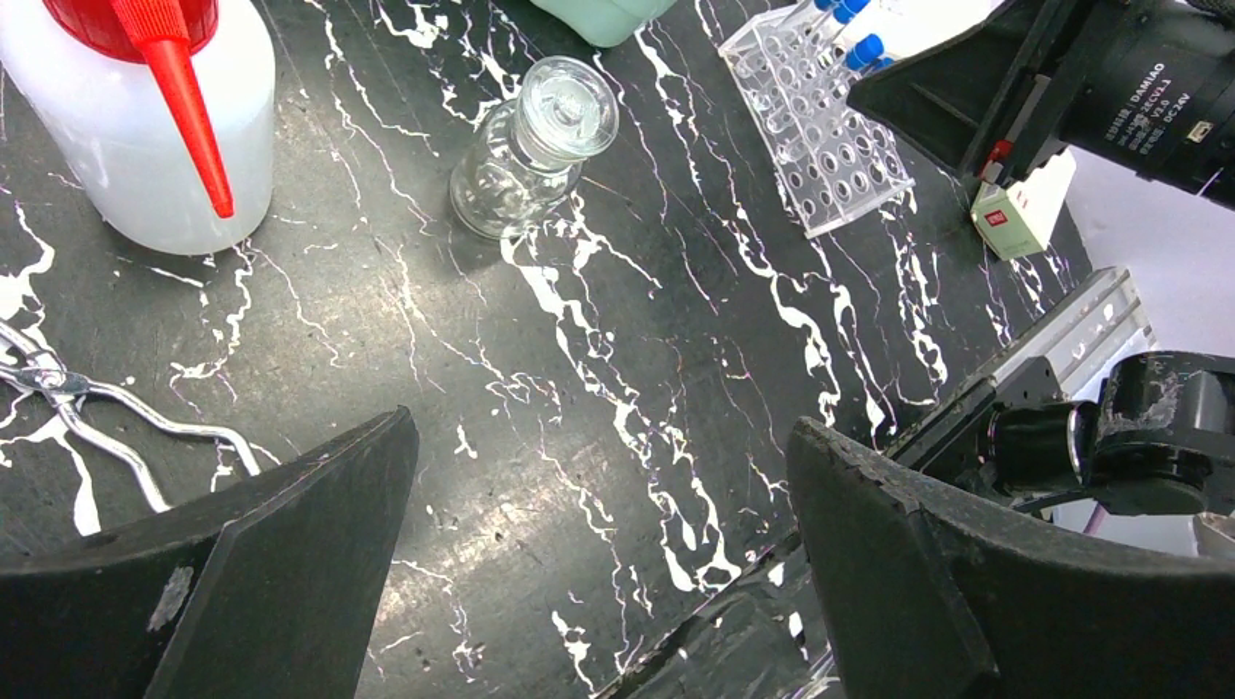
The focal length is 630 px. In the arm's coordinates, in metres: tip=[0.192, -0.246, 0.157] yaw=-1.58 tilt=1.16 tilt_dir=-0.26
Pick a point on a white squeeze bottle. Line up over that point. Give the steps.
White squeeze bottle: pixel (178, 83)
Spot straight below the gripper: (439, 459)
Error right in the image ≈ -0.092 m
Error up in the image ≈ 0.064 m
Image right, in the arm's axes = (cos(yaw), sin(yaw)) = (cos(-1.58), sin(-1.58)) = (-0.009, -1.000)
Image up, in the arm's axes = (-sin(yaw), cos(yaw)) = (1.000, -0.009)
Move = error right · image right + error up · image up = -0.092 · (-0.009, -1.000) + 0.064 · (1.000, -0.009) = (0.065, 0.091) m
Target = tip + move = (0.192, -0.246) + (0.065, 0.091) = (0.257, -0.155) m
Length of the move = √(0.065² + 0.091²) = 0.112 m
Lined up before the move (within 0.02 m)? 0.112 ≥ 0.02, so no
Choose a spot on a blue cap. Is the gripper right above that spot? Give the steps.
Blue cap: pixel (868, 50)
Spot straight below the gripper: (439, 459)
Error right in the image ≈ 0.184 m
Error up in the image ≈ 0.208 m
Image right, in the arm's axes = (cos(yaw), sin(yaw)) = (cos(-1.58), sin(-1.58)) = (-0.009, -1.000)
Image up, in the arm's axes = (-sin(yaw), cos(yaw)) = (1.000, -0.009)
Move = error right · image right + error up · image up = 0.184 · (-0.009, -1.000) + 0.208 · (1.000, -0.009) = (0.206, -0.186) m
Target = tip + move = (0.192, -0.246) + (0.206, -0.186) = (0.398, -0.432) m
Length of the move = √(0.206² + (-0.186)²) = 0.278 m
Lined up (within 0.02 m)? 0.278 ≥ 0.02, so no
